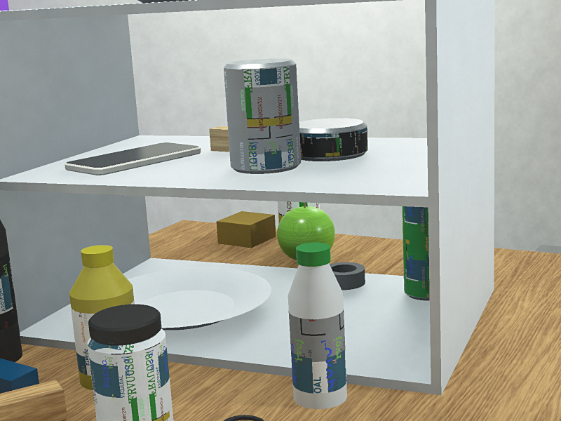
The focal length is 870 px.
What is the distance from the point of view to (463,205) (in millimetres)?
851

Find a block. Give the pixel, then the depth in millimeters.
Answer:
[246, 229], 1280 millimeters

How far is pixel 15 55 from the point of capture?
95.0 cm

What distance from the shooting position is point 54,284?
3.377 feet

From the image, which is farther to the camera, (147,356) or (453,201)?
(453,201)

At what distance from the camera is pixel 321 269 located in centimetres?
75.7

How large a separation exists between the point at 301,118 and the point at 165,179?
250.1 cm

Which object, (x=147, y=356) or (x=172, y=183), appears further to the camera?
(x=172, y=183)

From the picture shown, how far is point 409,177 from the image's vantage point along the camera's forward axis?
0.83m

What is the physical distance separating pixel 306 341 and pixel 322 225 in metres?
0.42

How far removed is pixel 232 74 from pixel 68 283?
358mm

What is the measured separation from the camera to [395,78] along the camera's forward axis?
11.169 feet

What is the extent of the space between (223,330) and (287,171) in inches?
7.55

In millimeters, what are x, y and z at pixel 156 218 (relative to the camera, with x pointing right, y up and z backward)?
(-472, -31, -3321)

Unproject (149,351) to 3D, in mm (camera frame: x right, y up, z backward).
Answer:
(-106, -114, -708)

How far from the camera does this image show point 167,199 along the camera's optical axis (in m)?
3.31

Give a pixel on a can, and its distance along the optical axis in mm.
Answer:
[262,115], 866 mm

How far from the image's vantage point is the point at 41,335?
0.96 m
